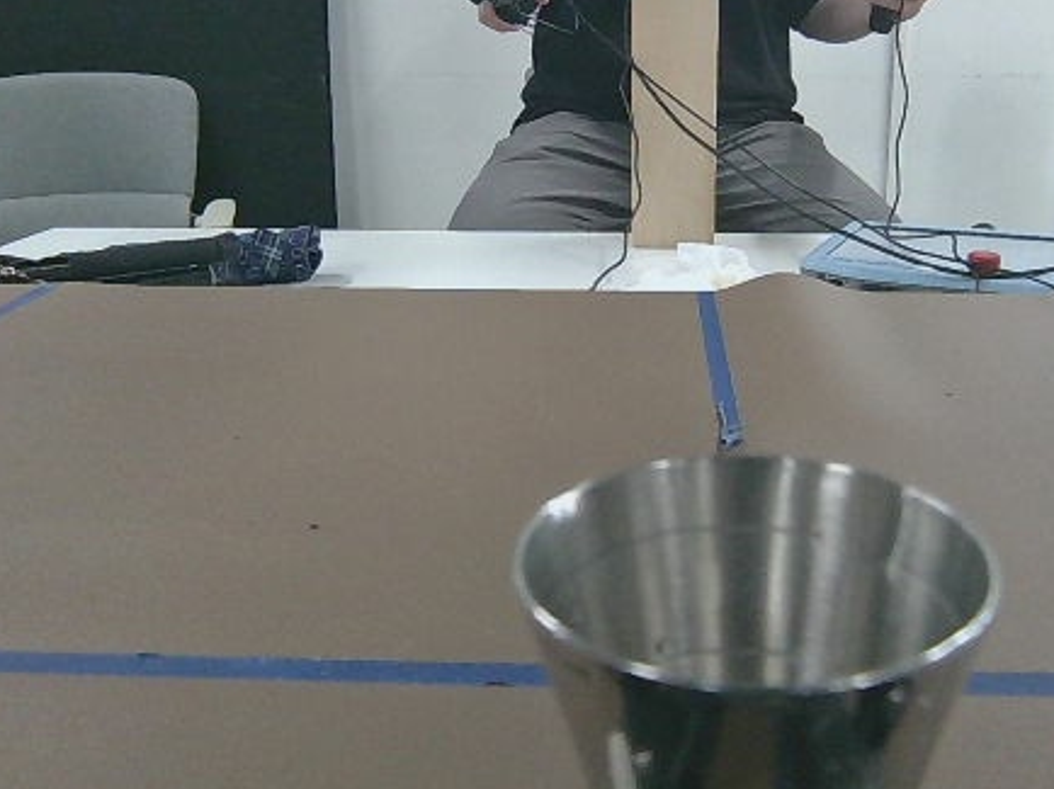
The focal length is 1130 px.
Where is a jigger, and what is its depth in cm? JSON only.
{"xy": [761, 627], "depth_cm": 23.0}
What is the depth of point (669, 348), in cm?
57.5
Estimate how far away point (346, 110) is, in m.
2.506
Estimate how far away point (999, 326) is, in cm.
61.2
